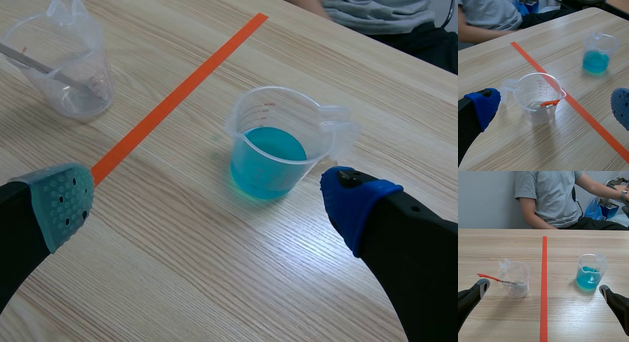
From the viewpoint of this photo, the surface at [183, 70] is 15.4in away.
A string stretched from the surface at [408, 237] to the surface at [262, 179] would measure 7.5in.
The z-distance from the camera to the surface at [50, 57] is 12.6in.
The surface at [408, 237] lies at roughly 2.8in from the camera.
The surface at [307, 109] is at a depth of 11.0in.
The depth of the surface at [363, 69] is 16.8in.
